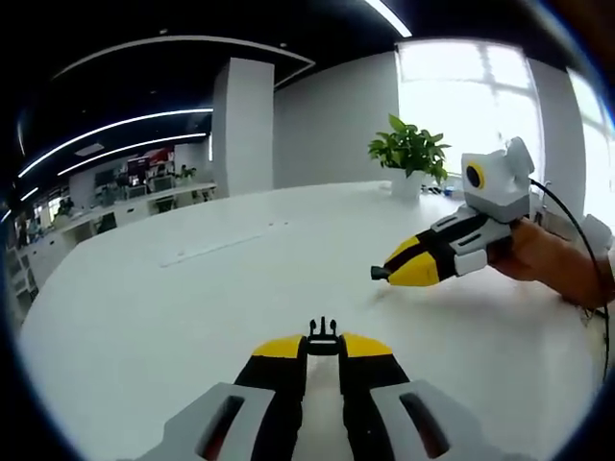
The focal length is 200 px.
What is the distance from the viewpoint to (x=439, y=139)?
0.639 m

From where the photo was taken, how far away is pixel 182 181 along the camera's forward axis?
3.746 metres

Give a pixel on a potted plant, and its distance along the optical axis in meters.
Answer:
[410, 158], 0.686 meters

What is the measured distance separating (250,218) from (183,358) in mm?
419

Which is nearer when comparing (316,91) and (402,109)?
(402,109)

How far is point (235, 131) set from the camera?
207.2 cm

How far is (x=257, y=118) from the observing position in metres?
2.171

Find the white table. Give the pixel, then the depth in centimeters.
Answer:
[173, 307], 17.8 centimeters

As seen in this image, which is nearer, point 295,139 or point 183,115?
point 295,139

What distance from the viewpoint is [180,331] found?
14.9 centimetres

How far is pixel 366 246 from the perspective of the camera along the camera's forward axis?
334mm

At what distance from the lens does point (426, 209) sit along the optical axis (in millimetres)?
611

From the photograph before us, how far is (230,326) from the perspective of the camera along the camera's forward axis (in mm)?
166

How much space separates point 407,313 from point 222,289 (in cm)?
20.7

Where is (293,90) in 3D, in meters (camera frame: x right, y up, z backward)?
(-0.367, 2.465, -2.666)

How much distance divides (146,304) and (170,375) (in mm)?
119

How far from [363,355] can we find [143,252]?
17.79 inches

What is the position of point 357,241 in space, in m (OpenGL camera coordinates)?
(0.074, -0.001, -0.355)

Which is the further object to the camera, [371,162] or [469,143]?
[371,162]
